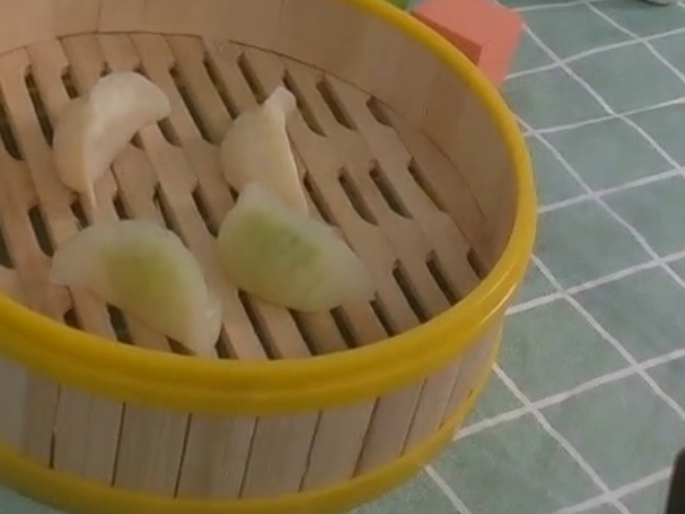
Input: Work out how far the steamer at (x=187, y=367) is from the camera's viewpoint. Give it in centimeters.
Output: 37.4
Input: Can you tell how far the dumplings at (x=142, y=271) is from the camera in centimeters?
Output: 42.4
Input: Tell me the distance between the camera and the point at (x=462, y=420). Give it in centimeters.
Output: 46.9
Input: How far away does the point at (x=487, y=124) sit from the point where this was shot in centimeters?
Output: 49.6
Input: So how much further back is the point at (x=208, y=211) than the point at (x=252, y=458), then in centimeters?
Output: 8.5
Input: quick q: the point at (x=212, y=500) farther from cam than the point at (x=604, y=440)? (yes/no)
Output: no
Input: Measure the straight-line distance from the dumplings at (x=142, y=271) to the steamer at (x=187, y=367). Give it in centimeters.
Output: 5.9
